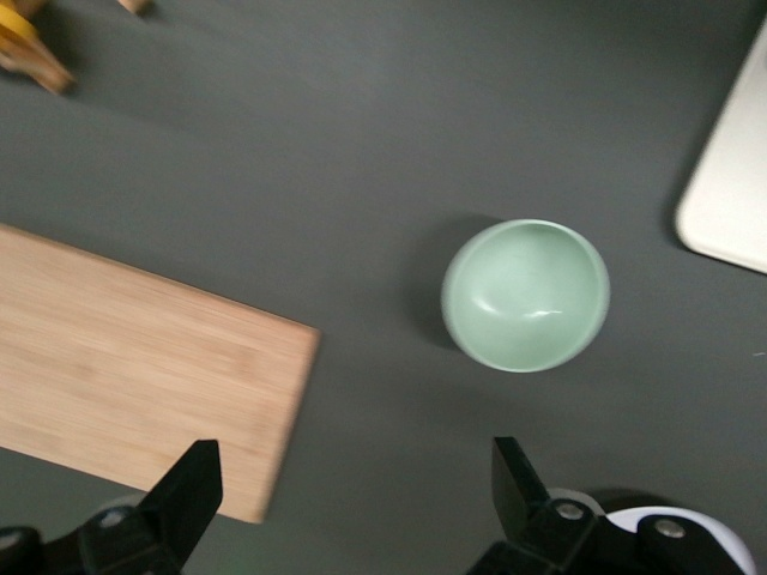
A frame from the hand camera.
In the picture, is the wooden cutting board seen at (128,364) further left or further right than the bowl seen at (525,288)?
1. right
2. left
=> 2. left
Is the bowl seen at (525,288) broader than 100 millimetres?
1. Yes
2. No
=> 1. Yes
